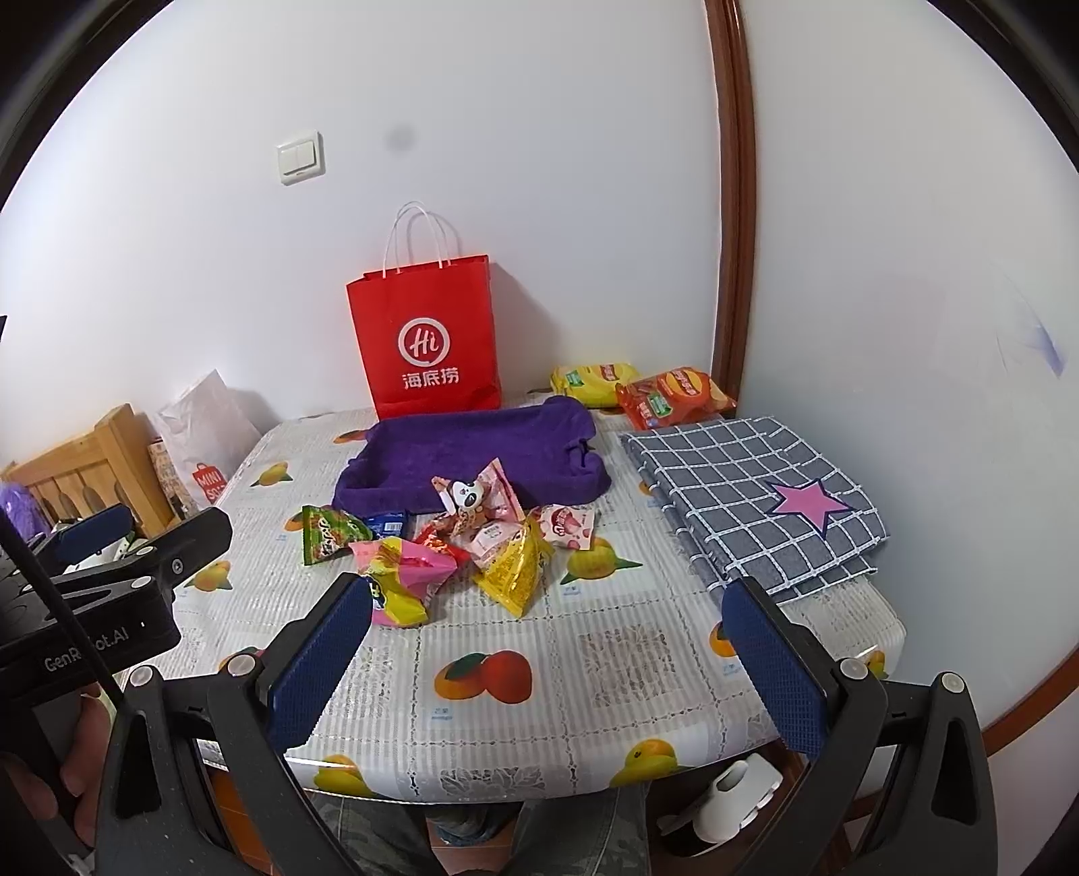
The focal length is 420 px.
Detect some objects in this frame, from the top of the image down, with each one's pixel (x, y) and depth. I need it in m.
1. red paper bag: [425, 332], 0.615 m
2. yellow snack packet: [594, 386], 0.712 m
3. orange chip bag: [676, 396], 0.651 m
4. white plastic bag: [206, 436], 0.601 m
5. purple towel: [543, 451], 0.608 m
6. gray checkered cloth: [711, 480], 0.486 m
7. pink panda snack packet: [483, 514], 0.434 m
8. blue snack packet: [388, 523], 0.467 m
9. green snack packet: [328, 533], 0.422 m
10. pink yellow snack bag: [404, 576], 0.345 m
11. yellow snack packet: [513, 577], 0.371 m

